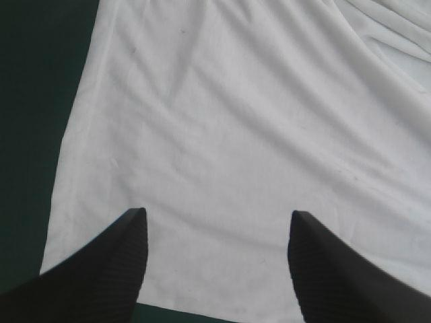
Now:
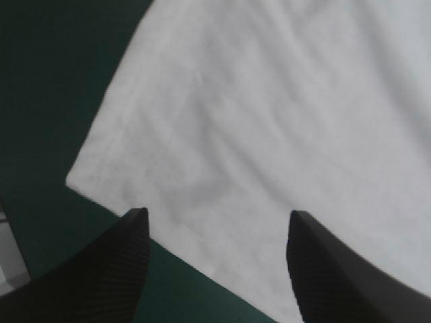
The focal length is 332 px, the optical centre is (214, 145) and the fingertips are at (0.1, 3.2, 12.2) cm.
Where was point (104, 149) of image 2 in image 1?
[62, 242]
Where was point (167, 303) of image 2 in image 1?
out of view
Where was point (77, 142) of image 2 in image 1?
[41, 245]
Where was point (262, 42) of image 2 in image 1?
[149, 122]
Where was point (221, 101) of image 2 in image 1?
[134, 173]
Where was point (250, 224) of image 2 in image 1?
[187, 254]
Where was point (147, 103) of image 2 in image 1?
[83, 195]
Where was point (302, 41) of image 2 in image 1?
[174, 111]
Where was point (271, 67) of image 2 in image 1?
[160, 136]
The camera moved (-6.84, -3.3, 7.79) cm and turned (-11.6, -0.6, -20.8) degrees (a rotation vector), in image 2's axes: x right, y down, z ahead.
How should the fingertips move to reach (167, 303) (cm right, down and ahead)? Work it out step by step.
In image 1: out of view, so can't triangulate
Depth by eye ≈ 24.8 cm
Right of the camera = (x − centre x) × depth / focal length = (167 − 214) × 24.8 / 332 = -3.5 cm
Down from the camera = (y − centre y) × depth / focal length = (303 − 145) × 24.8 / 332 = 11.8 cm
From the fingertips = (right, down, depth) − fingertips = (-3.5, 11.8, 24.8) − (0.1, 3.2, 12.2) = (-3.6, 8.6, 12.6) cm
Between the fingers? no
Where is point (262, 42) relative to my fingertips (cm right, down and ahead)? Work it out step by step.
In image 1: (149, 122)
Lens distortion: small
With the camera's turn undone = (149, 122) rotated by (11.6, 0.6, 20.8) degrees = (175, 32)
Disparity in x = 175 − 262 = -87 px
Pixels from centre = 175 − 214 = -39 px
Depth = (focal length × move right − pixels from centre × move ahead) / disparity = (332 × (-6.84) − (-39) × 7.79) / (-87) = (-2270.88 − (-303.81)) / (-87) = -1967.07 / (-87) = 22.6 cm
Right of the camera = (x − centre x) × depth / focal length = (262 − 214) × 22.6 / 332 = 3.3 cm
Down from the camera = (y − centre y) × depth / focal length = (42 − 145) × 22.6 / 332 = -7.0 cm
From the fingertips = (right, down, depth) − fingertips = (3.3, -7.0, 22.6) − (0.1, 3.2, 12.2) = (3.2, -10.2, 10.4) cm
Between the fingers? no
